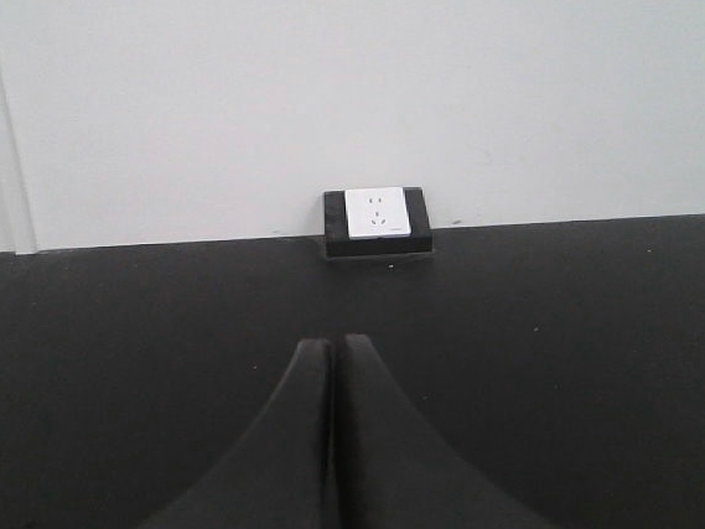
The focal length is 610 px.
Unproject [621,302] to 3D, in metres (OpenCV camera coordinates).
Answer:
(0.303, 0.042, 0.708)

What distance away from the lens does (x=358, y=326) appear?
0.672 m

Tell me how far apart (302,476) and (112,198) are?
2.892ft

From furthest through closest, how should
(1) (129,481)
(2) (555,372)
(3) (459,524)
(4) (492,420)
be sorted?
1. (2) (555,372)
2. (4) (492,420)
3. (1) (129,481)
4. (3) (459,524)

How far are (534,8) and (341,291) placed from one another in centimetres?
46.3

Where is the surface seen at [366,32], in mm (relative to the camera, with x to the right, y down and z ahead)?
(19, -313, 811)

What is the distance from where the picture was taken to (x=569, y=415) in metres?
0.532

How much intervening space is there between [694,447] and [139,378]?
480 millimetres

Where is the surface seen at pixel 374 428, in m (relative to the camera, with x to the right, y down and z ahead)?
(0.003, 0.022, 0.085)

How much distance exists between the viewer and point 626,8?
2.709ft

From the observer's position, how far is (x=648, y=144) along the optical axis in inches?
35.86

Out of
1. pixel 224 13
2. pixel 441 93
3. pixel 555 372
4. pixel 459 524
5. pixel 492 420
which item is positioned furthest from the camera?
pixel 441 93

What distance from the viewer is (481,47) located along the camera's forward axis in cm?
83.2

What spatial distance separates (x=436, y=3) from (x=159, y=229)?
0.508 meters

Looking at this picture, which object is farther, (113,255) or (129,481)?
(113,255)

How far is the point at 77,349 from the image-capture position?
64.4cm

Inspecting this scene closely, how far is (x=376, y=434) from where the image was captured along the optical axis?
0.273 ft

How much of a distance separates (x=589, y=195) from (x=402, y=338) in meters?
0.457

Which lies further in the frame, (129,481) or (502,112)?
(502,112)

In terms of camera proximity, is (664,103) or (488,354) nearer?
(488,354)

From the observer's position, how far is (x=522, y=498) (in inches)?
17.72

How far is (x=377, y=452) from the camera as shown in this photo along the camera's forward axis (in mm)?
79

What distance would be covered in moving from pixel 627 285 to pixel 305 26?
1.713 ft
